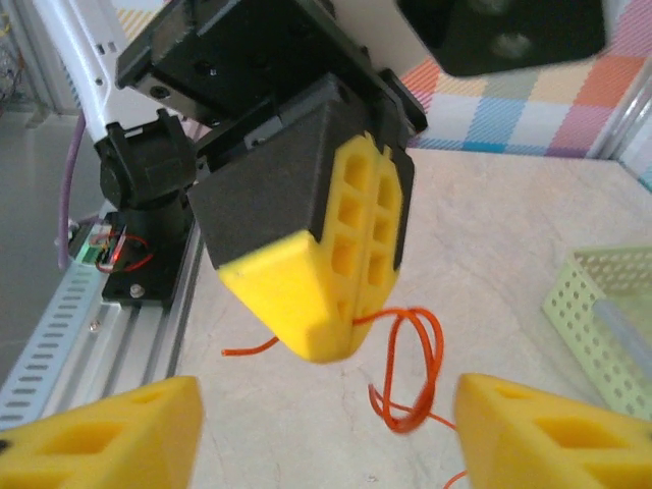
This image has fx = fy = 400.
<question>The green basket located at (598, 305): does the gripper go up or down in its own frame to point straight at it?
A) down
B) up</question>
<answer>A</answer>
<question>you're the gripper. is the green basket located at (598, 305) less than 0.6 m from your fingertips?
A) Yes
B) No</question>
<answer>A</answer>
